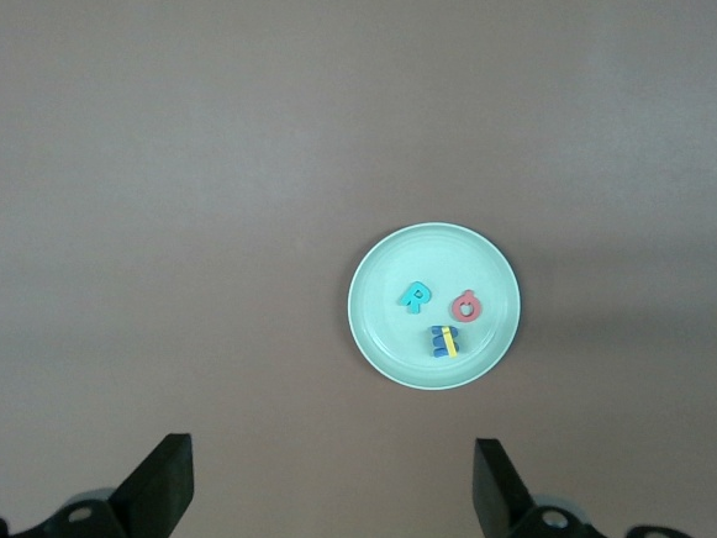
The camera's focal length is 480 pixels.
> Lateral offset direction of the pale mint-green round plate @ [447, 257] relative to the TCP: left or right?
Right.
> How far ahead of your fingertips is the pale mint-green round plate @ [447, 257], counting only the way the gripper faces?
About 0.409m.
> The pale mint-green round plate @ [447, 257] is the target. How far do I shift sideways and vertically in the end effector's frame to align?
Right by 0.108m, then up by 0.055m.
